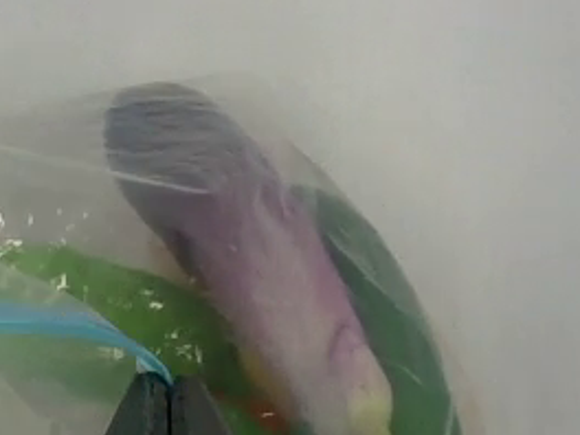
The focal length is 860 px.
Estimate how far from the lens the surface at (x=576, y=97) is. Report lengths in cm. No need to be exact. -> Approximately 41 cm.
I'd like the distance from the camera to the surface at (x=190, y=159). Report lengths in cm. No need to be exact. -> Approximately 38 cm.
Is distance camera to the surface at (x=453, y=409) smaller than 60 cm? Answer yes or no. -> Yes.
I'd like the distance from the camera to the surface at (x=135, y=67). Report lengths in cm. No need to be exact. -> Approximately 39 cm.
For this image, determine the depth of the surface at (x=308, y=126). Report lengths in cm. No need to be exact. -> Approximately 39 cm.
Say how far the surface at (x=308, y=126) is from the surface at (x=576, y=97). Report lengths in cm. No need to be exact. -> Approximately 12 cm.
